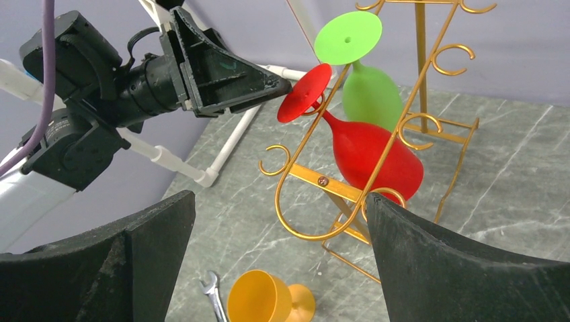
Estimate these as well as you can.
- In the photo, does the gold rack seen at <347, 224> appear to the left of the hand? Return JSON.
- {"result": false}
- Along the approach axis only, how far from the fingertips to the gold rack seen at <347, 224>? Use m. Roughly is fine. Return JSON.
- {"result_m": 0.03}
